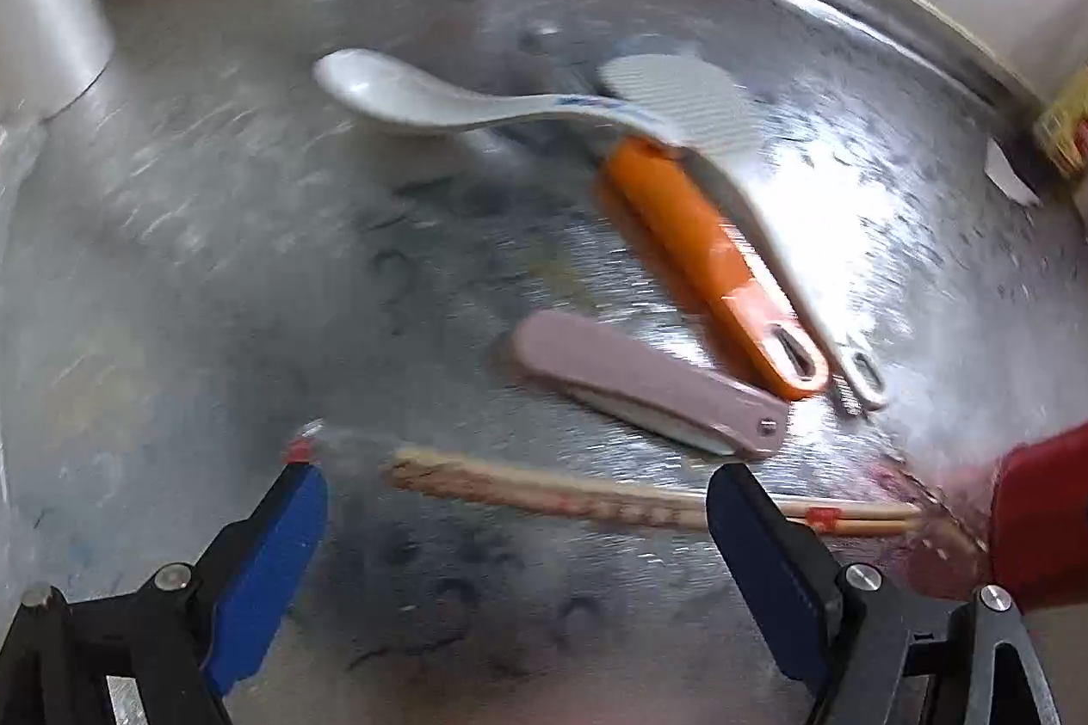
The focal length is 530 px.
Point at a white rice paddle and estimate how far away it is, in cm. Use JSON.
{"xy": [697, 113], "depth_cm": 20.2}
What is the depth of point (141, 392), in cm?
14.4
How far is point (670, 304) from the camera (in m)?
0.178
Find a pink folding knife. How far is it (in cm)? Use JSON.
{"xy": [646, 388], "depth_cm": 15.8}
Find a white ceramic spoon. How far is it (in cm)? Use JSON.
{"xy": [412, 97], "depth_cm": 18.4}
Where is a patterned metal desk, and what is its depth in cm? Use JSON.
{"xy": [188, 269], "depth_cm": 16.3}
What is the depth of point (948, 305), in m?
0.199
